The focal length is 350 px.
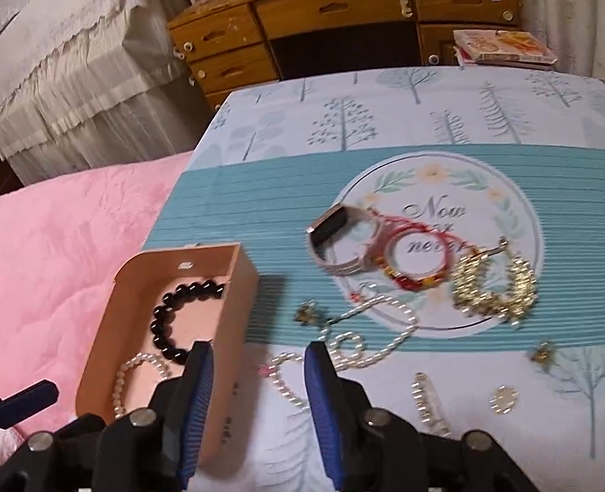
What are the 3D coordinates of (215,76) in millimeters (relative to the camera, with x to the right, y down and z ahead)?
(-309, -643, 1171)

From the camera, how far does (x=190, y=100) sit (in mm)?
1294

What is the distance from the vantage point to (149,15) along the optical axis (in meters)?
1.034

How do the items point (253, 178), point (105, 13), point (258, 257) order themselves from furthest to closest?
point (105, 13) → point (253, 178) → point (258, 257)

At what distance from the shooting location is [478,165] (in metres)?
0.325

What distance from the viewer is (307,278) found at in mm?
300

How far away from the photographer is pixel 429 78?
44.2 cm

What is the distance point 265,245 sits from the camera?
0.336m

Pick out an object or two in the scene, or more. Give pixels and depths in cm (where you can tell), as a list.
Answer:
- watch [337,244]: 31.4 cm
- gold chain [493,286]
- red bracelet [419,261]
- peach tray [240,301]: 27.6 cm
- pearl necklace [348,340]
- white pearl bracelet [132,369]

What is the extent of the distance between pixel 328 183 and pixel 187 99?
1.171 meters

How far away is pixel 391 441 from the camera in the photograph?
0.229 feet

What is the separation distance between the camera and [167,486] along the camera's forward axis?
6.1 centimetres

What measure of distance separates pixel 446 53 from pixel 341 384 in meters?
1.142

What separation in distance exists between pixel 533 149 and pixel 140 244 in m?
0.630

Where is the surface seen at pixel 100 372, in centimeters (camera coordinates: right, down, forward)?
(-18.0, 11.4, 26.1)

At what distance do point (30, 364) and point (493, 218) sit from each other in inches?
30.22

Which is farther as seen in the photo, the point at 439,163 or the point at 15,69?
the point at 15,69

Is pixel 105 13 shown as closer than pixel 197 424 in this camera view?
No
